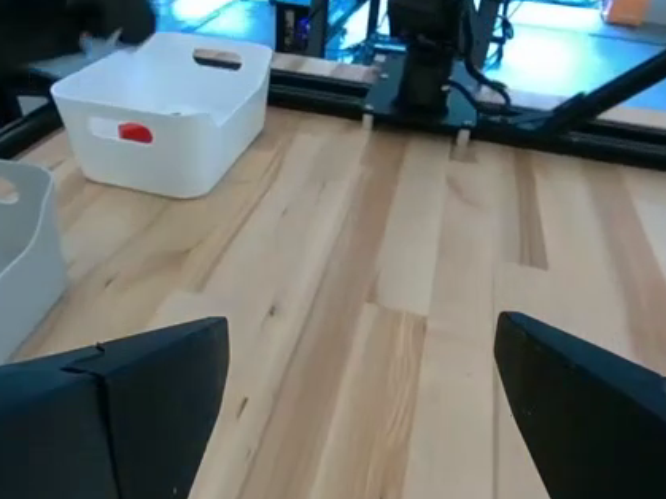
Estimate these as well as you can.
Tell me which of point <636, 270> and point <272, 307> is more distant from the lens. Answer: Point <636, 270>
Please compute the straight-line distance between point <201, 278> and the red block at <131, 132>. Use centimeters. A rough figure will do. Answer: Approximately 14 cm
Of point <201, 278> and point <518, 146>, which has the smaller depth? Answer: Point <201, 278>
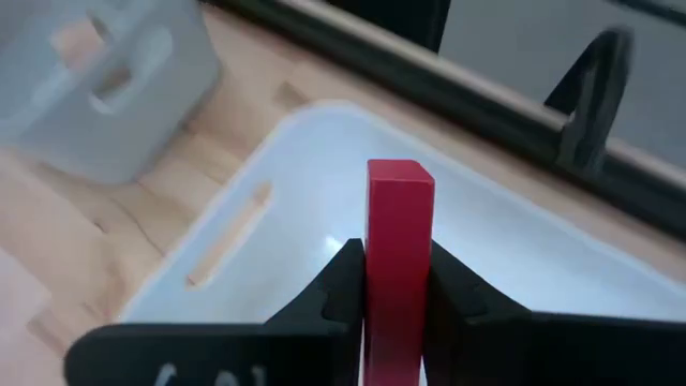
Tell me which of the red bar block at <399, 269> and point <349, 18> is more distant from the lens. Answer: Point <349, 18>
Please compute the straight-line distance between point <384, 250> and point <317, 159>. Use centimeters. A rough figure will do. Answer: Approximately 9 cm
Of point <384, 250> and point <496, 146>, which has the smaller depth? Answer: Point <384, 250>
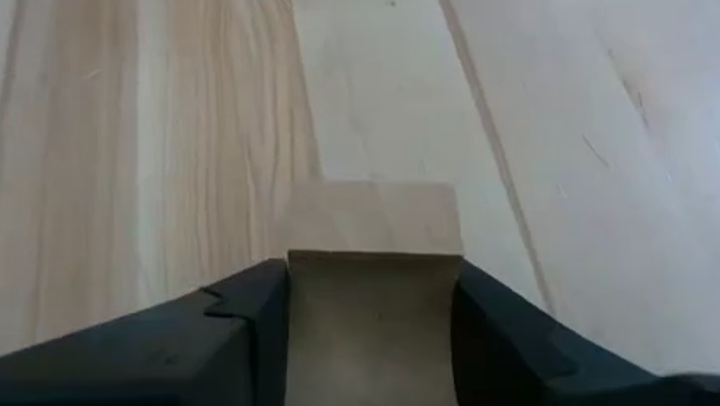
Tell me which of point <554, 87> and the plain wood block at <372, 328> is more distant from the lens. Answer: Point <554, 87>
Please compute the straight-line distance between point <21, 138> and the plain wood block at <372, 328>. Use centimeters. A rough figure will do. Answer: Approximately 10 cm
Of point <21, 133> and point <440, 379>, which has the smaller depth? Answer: Point <440, 379>
